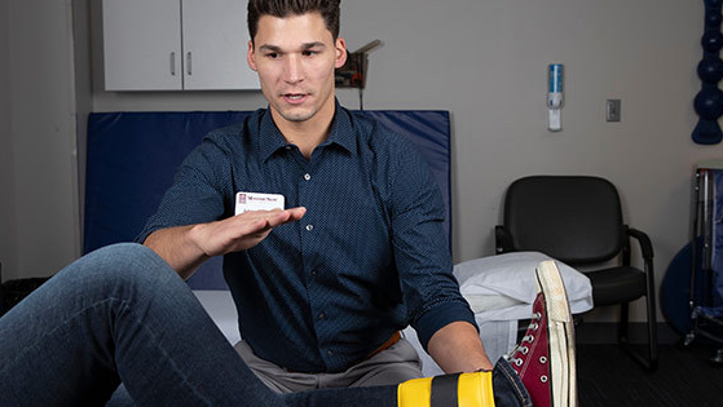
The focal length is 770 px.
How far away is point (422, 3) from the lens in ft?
13.2

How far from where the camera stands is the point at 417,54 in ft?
13.3

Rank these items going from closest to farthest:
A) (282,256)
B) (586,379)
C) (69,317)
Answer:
(69,317), (282,256), (586,379)

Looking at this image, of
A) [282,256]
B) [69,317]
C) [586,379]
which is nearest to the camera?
[69,317]

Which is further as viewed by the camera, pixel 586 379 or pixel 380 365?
pixel 586 379

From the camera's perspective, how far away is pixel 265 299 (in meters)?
1.75

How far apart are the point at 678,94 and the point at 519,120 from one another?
824mm

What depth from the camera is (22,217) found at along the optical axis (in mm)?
3902

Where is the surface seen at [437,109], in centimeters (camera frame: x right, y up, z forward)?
(40, 50, 408)

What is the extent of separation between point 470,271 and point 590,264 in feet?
3.00

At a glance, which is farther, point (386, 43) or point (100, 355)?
point (386, 43)

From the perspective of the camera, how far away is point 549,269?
1.40 m

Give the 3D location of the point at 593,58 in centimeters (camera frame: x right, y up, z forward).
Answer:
(120, 75, 405)

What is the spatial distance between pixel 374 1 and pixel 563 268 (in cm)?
170

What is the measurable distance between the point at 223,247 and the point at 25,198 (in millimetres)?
2949

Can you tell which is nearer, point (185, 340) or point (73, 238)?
point (185, 340)

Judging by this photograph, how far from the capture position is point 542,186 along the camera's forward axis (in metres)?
3.94

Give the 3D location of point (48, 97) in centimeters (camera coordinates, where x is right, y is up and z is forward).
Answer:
(-157, 53, 385)

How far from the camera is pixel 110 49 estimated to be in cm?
384

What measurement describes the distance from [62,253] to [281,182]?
256cm

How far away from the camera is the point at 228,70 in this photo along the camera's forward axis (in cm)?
380

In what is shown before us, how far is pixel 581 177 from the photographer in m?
3.94

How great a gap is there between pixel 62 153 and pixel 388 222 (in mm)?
2622
